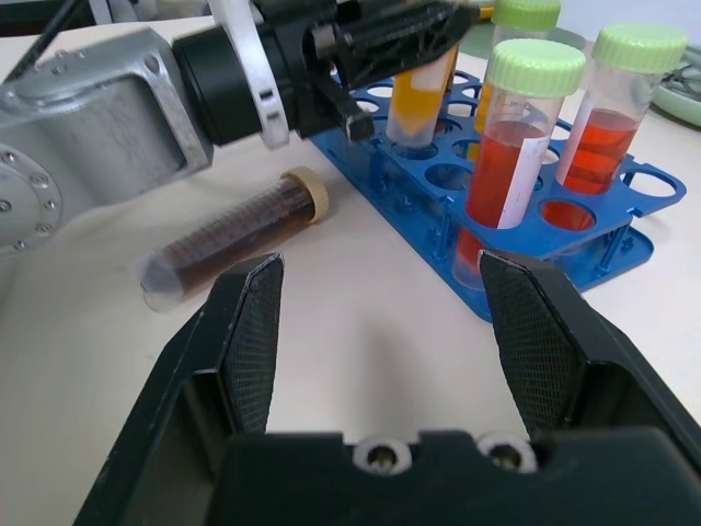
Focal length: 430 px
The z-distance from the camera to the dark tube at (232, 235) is 0.229 m.
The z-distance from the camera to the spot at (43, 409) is 0.177 m.
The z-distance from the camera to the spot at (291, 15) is 0.167 m.
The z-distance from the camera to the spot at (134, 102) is 0.156 m.
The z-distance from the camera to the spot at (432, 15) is 0.182 m.
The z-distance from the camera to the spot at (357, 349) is 0.199 m.
